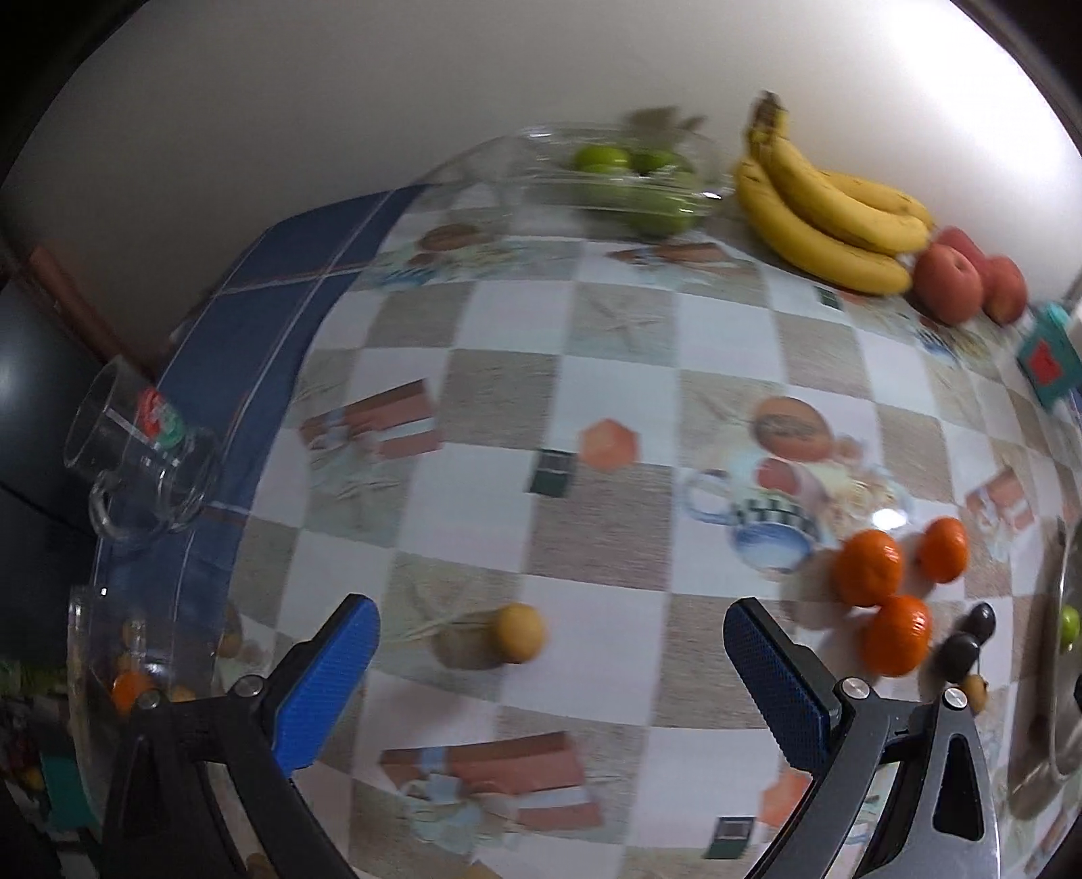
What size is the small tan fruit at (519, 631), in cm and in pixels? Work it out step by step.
Actual span ≈ 2.2 cm
Edges: (496, 644), (543, 619)
Span in pixels = √((543 − 496)² + (644 − 619)²) = 53 px
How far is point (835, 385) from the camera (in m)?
0.206
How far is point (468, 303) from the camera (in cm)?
25.5
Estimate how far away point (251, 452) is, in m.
0.235
